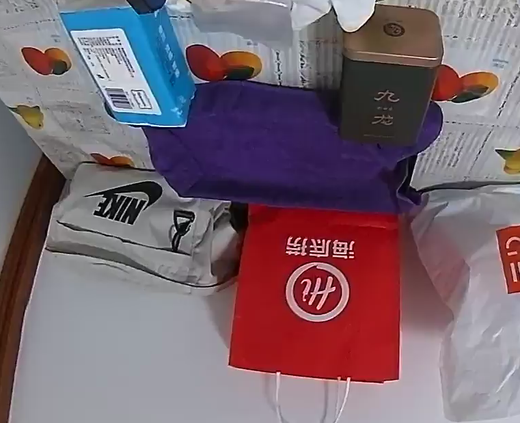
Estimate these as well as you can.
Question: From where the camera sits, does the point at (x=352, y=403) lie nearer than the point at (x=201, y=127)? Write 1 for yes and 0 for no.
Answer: 0

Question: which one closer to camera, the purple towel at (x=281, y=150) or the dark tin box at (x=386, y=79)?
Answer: The dark tin box

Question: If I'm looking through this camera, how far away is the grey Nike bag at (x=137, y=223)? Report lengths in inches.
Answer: 24.9 in

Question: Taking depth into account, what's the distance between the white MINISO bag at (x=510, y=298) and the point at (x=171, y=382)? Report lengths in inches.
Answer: 21.2 in

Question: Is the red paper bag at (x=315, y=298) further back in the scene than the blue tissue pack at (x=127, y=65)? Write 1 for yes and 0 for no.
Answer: 1

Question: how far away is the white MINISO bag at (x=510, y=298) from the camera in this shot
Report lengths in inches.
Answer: 16.7 in

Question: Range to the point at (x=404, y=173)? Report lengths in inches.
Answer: 19.3 in

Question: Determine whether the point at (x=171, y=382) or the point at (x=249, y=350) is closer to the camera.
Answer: The point at (x=249, y=350)

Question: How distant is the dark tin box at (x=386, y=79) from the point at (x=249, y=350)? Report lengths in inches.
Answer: 15.6 in

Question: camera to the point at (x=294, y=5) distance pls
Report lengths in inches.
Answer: 11.3 in

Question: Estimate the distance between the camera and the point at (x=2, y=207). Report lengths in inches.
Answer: 29.6 in

